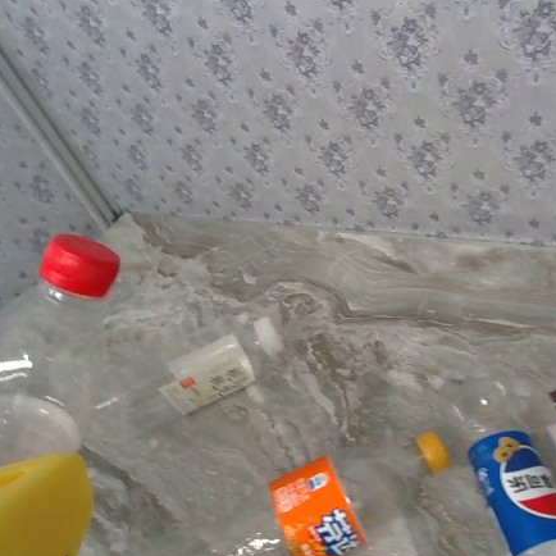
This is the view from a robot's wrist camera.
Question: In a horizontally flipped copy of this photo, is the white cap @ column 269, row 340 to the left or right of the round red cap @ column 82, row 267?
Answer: Left

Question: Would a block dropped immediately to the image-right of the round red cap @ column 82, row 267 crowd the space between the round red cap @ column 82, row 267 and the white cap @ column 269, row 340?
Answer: Yes

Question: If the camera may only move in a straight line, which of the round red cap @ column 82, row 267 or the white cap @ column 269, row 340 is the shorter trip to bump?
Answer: The round red cap

